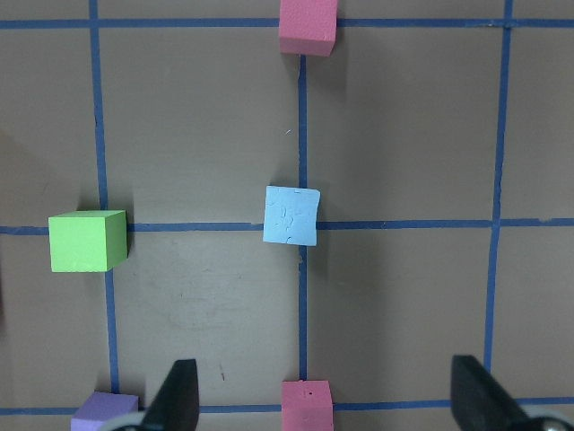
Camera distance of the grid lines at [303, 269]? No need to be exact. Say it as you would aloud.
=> fifty-two centimetres
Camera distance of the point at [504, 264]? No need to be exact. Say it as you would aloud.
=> fifty-two centimetres
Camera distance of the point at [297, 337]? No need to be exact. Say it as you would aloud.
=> fifty-three centimetres
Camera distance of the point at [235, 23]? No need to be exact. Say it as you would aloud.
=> forty-eight centimetres
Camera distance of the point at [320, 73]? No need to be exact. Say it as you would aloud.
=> forty-nine centimetres
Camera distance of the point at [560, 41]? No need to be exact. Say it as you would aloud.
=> forty-nine centimetres
